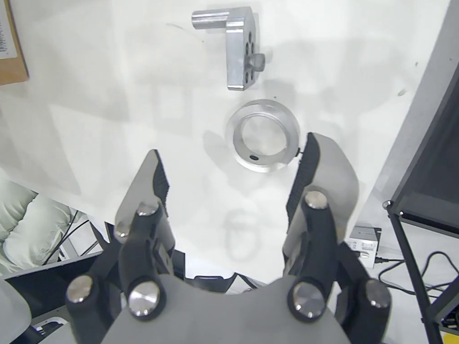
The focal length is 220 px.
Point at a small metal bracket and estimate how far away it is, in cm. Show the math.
Location: (245, 61)
Endpoints: (220, 9), (242, 90)
Span in pixels = sqrt((242 - 220)^2 + (90 - 9)^2) = 84 px
Actual span ≈ 4.5 cm
Distance = focal length * actual span / span in pixels = 220 * 4.5 / 84 = 11.8 cm
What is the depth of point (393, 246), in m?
0.79
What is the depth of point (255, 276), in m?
0.23
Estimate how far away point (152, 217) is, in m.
0.08
